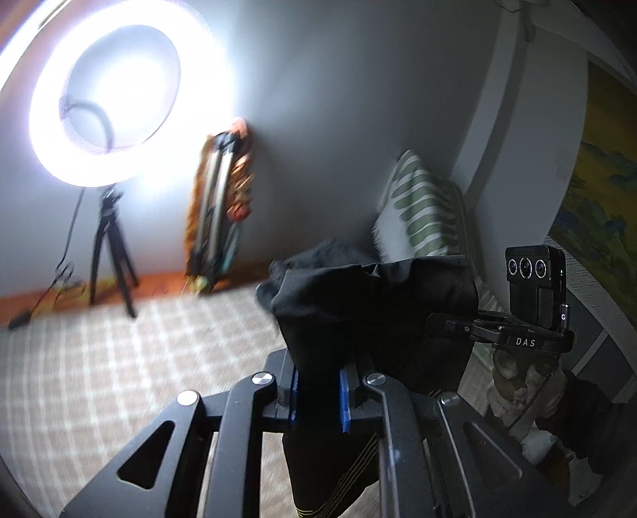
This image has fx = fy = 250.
Question: Estimate depth: the tripod @ column 115, row 251.
Answer: The tripod @ column 115, row 251 sits 27.9 centimeters from the camera.

Question: Could you check which is nearer to the camera, the green-striped pillow @ column 418, row 215 or the surface at column 283, row 374?
Answer: Of the green-striped pillow @ column 418, row 215 and the surface at column 283, row 374, the camera is closer to the surface at column 283, row 374.

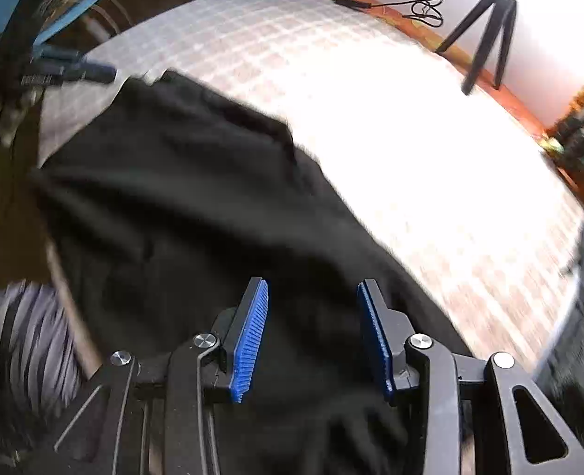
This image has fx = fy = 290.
Question: Estimate depth: the pale checked blanket @ column 355, row 74.
Answer: The pale checked blanket @ column 355, row 74 sits 33.5 centimeters from the camera.

Question: Could you check which is nearer to the camera, the surface at column 377, row 320 or the surface at column 241, row 260?
Answer: Of the surface at column 377, row 320 and the surface at column 241, row 260, the camera is closer to the surface at column 377, row 320.

